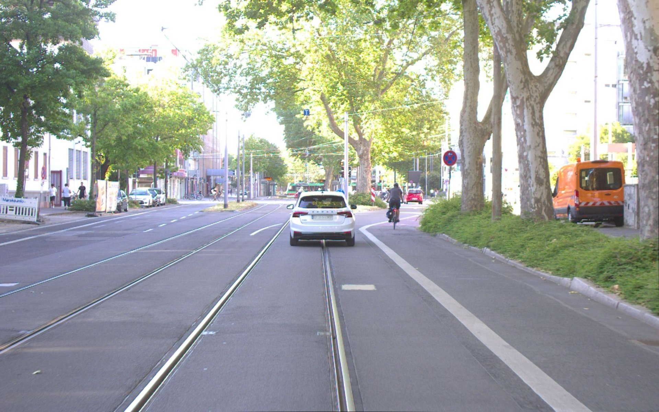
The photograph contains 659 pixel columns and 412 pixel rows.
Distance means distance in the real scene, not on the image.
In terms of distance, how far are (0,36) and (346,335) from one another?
4140 centimetres

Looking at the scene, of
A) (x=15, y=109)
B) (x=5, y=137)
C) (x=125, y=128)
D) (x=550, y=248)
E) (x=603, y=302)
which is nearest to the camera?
(x=603, y=302)

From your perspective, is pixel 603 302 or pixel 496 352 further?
pixel 603 302

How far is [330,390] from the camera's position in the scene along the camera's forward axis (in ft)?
28.7

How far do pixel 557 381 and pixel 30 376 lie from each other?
4144mm

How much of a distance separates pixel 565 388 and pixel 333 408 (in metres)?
2.04

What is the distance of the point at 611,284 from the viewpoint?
54.3 ft

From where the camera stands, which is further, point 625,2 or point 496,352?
point 625,2

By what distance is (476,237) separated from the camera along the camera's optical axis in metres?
31.6

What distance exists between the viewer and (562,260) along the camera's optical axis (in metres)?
20.9

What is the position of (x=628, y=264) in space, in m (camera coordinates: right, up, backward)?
(4.23, -0.87, -16.52)

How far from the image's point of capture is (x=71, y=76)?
50.8m

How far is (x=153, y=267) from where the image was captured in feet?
71.0

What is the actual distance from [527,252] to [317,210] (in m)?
7.23

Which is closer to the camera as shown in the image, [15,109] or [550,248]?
[550,248]

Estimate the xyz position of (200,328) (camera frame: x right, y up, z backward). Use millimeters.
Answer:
(-1349, -1342, -12519)

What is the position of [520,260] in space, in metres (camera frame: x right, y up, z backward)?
(3.93, -1.18, -23.90)

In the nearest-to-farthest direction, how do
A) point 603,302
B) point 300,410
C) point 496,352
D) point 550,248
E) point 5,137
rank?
point 300,410, point 496,352, point 603,302, point 550,248, point 5,137

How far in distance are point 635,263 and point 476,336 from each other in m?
5.15

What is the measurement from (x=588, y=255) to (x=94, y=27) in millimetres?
37747

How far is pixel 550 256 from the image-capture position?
2156 centimetres

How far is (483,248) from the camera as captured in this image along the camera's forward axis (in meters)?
29.4

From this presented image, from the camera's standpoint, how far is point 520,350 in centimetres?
1116
